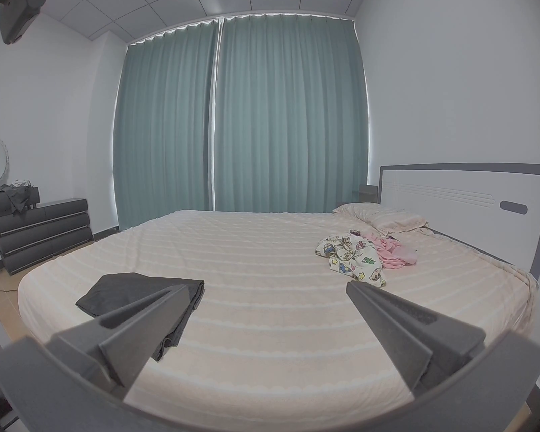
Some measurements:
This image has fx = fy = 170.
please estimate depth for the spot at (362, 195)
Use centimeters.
approx. 183.1 centimeters
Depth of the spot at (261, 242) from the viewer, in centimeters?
approx. 89.9 centimeters
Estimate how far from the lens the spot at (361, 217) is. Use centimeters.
approx. 119.9 centimeters
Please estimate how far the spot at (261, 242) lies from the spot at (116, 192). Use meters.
approx. 2.407 meters
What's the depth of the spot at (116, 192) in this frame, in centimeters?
approx. 192.7 centimeters
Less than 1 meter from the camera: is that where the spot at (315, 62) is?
no
